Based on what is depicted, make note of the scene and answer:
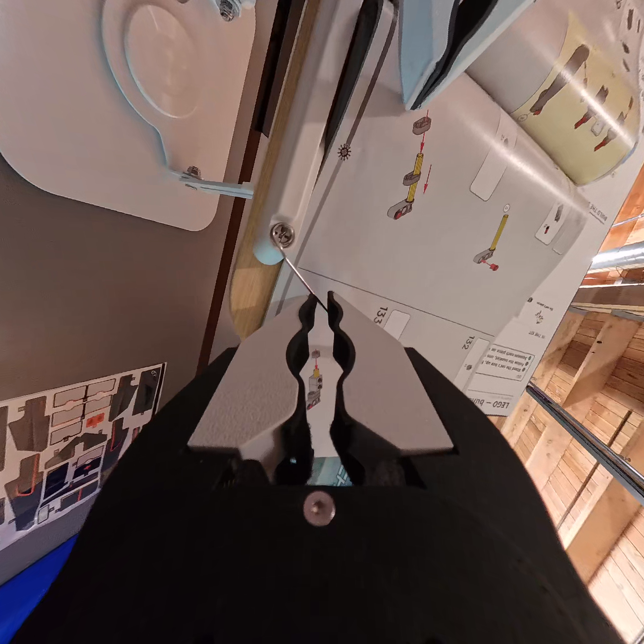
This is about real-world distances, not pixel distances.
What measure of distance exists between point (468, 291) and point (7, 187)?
11.73 inches

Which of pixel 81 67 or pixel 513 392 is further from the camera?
pixel 513 392

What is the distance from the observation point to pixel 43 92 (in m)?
0.160

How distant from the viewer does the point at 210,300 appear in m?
0.353

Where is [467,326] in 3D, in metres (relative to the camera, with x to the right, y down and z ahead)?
(0.109, 0.003, 0.203)

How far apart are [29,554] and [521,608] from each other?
1.371 feet

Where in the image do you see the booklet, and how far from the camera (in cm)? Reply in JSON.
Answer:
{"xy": [435, 261], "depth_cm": 16.8}

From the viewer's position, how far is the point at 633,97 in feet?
0.563

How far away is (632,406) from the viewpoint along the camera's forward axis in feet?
9.663

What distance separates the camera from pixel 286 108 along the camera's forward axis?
0.400 ft

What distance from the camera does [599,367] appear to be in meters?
3.447

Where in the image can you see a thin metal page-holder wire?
(300, 275)

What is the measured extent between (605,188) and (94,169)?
40.8 cm

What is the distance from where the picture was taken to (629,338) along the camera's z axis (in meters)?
3.315

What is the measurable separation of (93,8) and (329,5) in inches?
6.62

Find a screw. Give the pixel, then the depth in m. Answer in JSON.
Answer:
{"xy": [283, 234], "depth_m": 0.126}

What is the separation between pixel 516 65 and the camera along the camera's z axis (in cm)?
13.2

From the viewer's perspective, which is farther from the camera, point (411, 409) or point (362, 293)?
point (362, 293)

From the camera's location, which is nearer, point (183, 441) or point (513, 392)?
point (183, 441)

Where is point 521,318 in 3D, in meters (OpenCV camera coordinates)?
(0.178, -0.003, 0.241)
